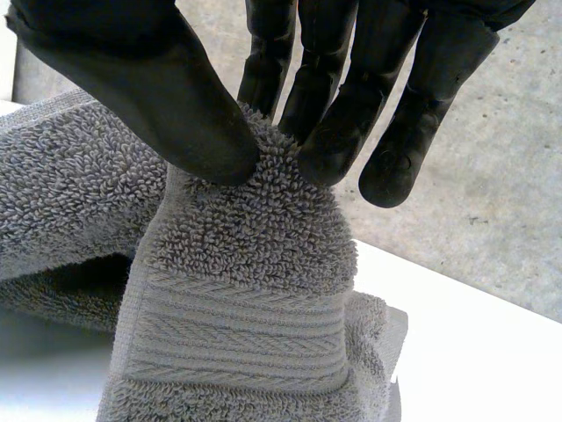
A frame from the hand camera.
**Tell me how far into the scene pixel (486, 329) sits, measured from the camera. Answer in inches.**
18.4 inches from the camera.

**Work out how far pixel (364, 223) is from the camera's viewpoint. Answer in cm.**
That's 61.5 centimetres.

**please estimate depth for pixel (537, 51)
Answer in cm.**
It's roughly 49.7 centimetres from the lens.

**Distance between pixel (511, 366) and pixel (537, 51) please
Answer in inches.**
The distance is about 17.2 inches.

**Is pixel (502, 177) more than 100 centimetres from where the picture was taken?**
no

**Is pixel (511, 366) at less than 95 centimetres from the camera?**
yes

